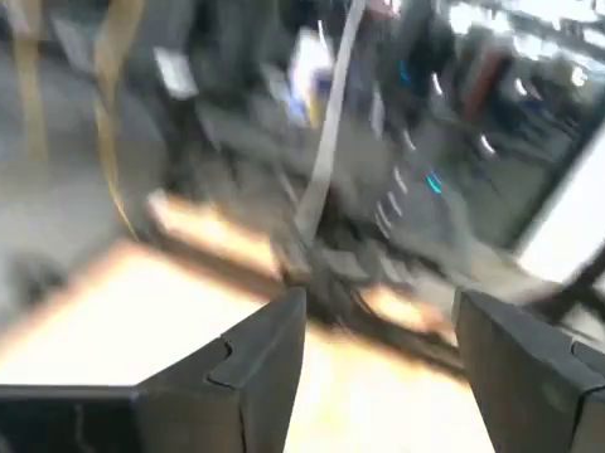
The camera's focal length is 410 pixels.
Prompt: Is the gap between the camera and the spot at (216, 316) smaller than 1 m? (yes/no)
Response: Yes.

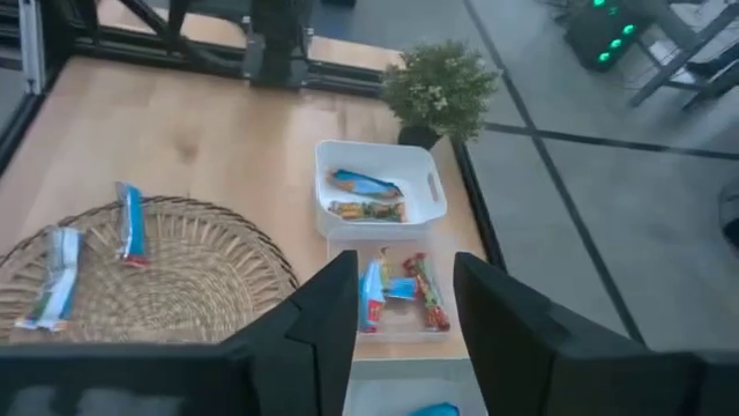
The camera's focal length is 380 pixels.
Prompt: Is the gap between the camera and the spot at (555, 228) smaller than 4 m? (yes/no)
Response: Yes.

